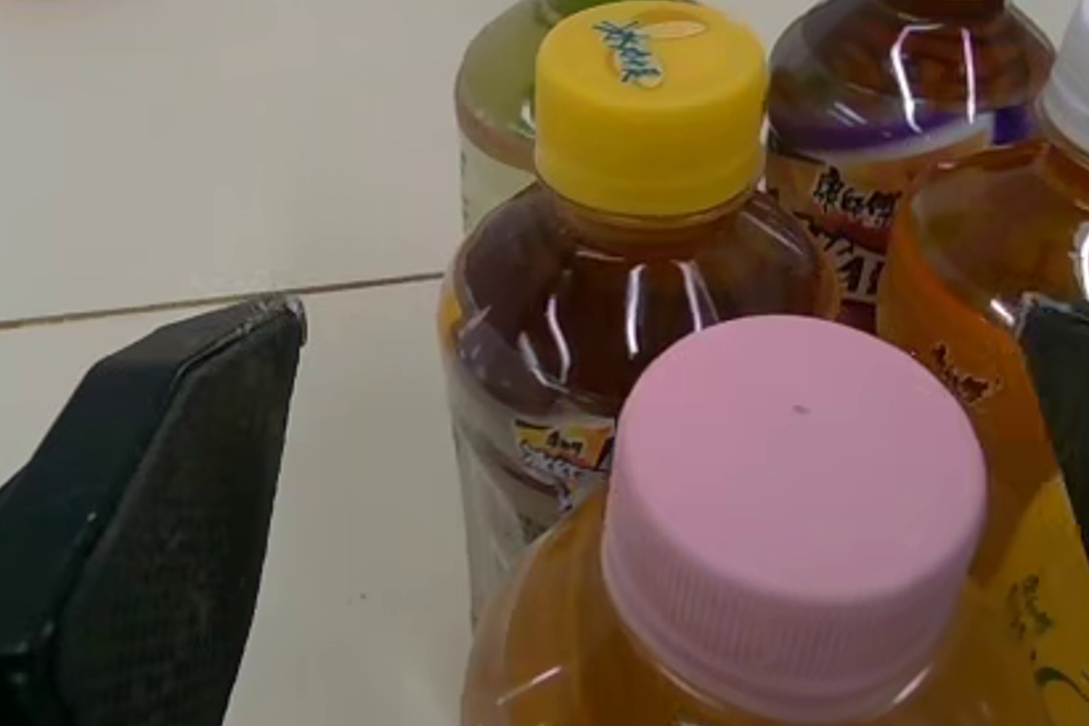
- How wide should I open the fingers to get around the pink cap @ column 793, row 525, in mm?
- 27 millimeters
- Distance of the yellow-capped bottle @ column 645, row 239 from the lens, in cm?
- 13.6 centimeters
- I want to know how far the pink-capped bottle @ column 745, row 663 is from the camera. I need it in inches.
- 3.1 inches
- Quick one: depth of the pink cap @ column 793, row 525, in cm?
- 7.7 centimeters
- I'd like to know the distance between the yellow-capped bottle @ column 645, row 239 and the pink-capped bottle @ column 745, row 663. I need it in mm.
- 66 millimeters
